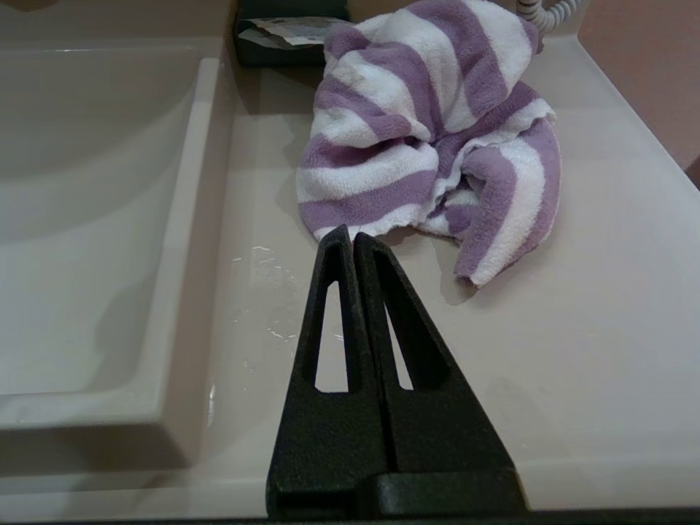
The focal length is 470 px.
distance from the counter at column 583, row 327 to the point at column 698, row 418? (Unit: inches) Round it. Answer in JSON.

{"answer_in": 3}

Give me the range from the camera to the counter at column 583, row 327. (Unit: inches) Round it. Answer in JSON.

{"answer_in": 11}

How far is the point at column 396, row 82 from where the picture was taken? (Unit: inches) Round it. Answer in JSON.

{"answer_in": 12}

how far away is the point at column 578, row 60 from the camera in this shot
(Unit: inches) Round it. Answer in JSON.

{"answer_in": 18}

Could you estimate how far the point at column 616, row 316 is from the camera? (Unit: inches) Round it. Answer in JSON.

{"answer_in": 11}

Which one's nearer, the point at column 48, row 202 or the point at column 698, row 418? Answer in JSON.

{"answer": "point at column 698, row 418"}

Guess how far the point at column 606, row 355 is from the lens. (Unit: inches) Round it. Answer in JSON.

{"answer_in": 11}

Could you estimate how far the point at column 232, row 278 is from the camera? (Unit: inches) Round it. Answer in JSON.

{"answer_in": 12}

